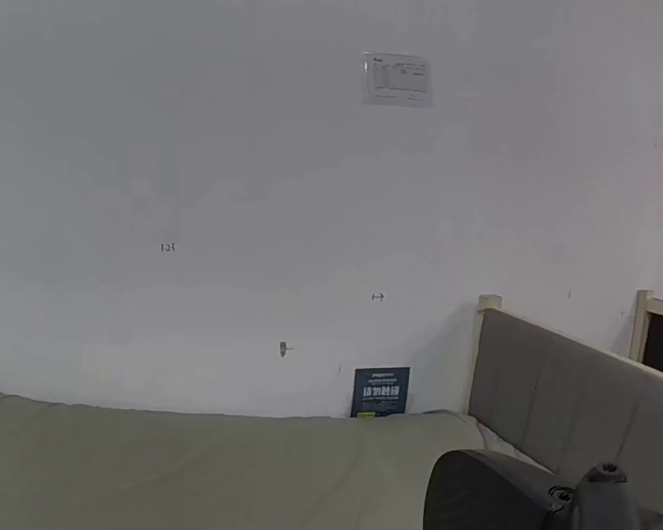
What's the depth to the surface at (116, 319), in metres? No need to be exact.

1.14 m.

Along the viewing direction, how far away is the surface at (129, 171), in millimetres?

1115 mm.

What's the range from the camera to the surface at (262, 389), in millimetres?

1257 mm.

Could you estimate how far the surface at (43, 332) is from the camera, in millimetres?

1098 mm.

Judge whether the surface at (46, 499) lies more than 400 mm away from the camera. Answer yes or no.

Yes.

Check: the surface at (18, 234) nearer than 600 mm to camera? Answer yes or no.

No.

